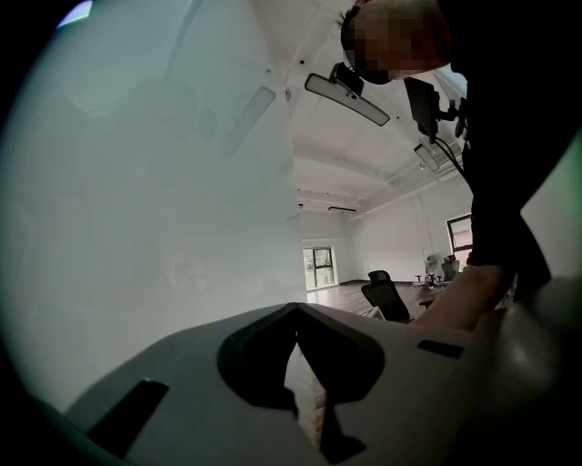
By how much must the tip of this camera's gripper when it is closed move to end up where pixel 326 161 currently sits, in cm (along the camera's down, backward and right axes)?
(-182.0, -296.8, 79.4)

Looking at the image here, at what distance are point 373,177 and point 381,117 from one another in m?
2.31

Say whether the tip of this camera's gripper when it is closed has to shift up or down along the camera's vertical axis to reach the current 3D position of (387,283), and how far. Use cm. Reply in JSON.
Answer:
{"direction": "down", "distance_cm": 56.5}

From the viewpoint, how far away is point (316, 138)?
8.934 feet

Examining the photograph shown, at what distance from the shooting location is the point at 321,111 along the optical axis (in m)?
2.11

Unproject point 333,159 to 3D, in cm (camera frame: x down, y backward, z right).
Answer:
(-186.8, -313.9, 101.0)

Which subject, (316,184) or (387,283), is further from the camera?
(316,184)

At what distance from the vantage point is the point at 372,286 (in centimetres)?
142.6

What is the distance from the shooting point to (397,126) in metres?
2.15

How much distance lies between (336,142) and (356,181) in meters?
1.59

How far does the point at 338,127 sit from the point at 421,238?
12.167 ft

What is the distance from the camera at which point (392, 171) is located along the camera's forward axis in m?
3.50

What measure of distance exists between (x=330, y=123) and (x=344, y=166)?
115.2cm

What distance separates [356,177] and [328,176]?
879 mm

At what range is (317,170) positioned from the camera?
11.693 feet

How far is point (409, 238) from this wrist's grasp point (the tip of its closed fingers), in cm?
487.1

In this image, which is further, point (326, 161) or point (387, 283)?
point (326, 161)

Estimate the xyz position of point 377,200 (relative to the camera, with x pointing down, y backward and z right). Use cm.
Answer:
(-120.2, -444.6, 306.4)

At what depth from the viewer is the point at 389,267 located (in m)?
3.92

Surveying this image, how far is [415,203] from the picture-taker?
3.35 metres

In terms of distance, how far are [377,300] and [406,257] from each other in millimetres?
3292

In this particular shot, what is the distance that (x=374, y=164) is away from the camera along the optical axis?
3320mm

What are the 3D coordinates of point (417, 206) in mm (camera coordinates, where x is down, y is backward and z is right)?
(-841, -3276, 3775)

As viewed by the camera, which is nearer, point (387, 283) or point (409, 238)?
point (387, 283)
